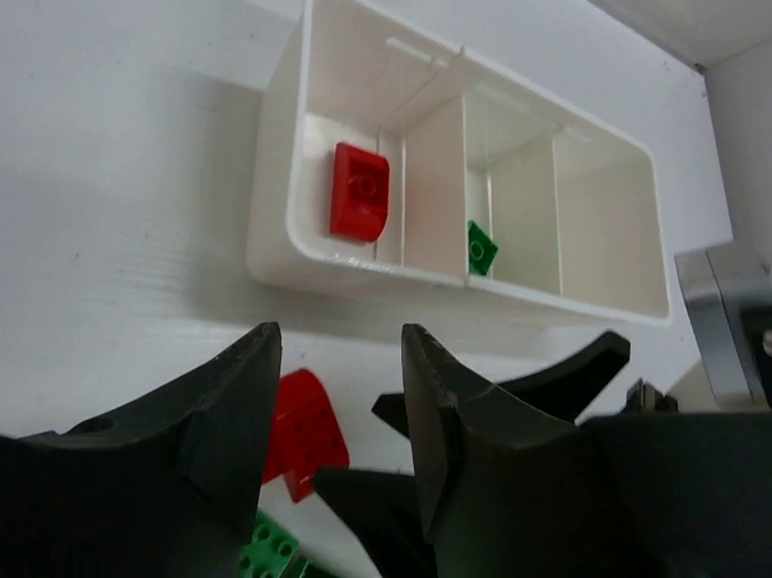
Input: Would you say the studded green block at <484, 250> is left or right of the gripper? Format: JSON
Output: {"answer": "right"}
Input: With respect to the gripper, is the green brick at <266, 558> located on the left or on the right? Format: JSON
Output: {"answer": "left"}
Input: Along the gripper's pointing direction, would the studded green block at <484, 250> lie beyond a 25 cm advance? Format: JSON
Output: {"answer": false}
